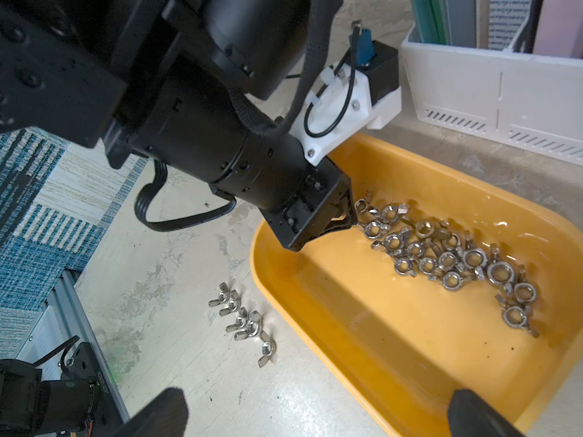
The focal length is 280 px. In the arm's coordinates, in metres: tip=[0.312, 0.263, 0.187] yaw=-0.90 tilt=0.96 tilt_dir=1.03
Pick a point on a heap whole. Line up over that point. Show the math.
Heap whole: at (440, 255)
Where the gripper would land: (409, 392)
Offset right in the picture ≈ 0.041 m
Offset up in the picture ≈ 0.104 m
Picture right, in the arm's axes = (cos(yaw), sin(yaw)) = (cos(-0.90), sin(-0.90)) = (0.622, -0.783)
Picture up, in the arm's axes = (-sin(yaw), cos(yaw)) = (0.783, 0.622)
Move = offset right · picture right + offset up · picture up = 0.041 · (0.622, -0.783) + 0.104 · (0.783, 0.622) = (0.107, 0.033) m
New position = tip + move = (0.312, 0.263) + (0.107, 0.033) = (0.419, 0.296) m
Distance to move = √(0.107² + 0.033²) = 0.112 m
Lined up before moving (within 0.02 m)? 0.112 ≥ 0.02, so no
